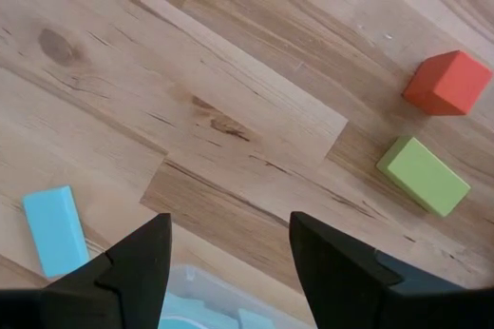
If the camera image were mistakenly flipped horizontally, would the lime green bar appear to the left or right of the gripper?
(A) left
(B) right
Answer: (A) left
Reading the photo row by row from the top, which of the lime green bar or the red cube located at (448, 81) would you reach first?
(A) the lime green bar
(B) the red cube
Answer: (B) the red cube
